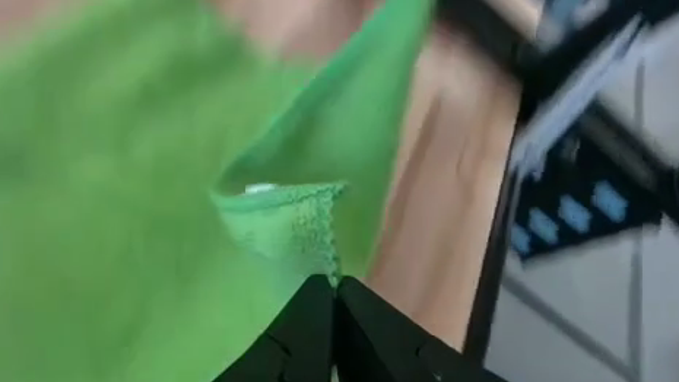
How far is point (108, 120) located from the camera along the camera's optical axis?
26.6 centimetres

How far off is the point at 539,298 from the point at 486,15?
1.509 m

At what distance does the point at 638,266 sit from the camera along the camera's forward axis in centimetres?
223.1

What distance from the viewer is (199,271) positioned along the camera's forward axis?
0.847ft

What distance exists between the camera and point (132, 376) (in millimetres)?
218

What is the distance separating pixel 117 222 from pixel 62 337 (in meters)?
0.065

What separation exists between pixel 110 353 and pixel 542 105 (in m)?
0.449

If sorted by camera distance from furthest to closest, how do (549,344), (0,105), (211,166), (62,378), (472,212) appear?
(549,344) > (472,212) > (211,166) > (0,105) > (62,378)

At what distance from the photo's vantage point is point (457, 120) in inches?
17.57

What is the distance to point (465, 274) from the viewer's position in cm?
37.1

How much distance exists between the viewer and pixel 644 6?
434 mm

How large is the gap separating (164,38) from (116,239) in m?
0.145

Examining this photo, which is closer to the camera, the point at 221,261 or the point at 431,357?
the point at 431,357

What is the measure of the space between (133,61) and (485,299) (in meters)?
0.304

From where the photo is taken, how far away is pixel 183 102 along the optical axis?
29.8 centimetres

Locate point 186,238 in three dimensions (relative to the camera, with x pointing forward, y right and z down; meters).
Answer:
(0.263, -0.088, 0.027)

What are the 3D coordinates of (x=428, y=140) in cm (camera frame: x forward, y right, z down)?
(41.3, 7.4, -4.2)

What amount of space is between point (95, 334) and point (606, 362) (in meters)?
2.062

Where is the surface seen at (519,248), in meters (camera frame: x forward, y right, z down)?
(0.679, 0.248, 0.082)

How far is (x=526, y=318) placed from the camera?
1.700 meters

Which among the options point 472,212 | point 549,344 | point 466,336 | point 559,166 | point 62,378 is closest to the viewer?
point 62,378

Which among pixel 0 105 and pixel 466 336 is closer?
pixel 0 105

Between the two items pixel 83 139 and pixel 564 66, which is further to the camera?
pixel 564 66
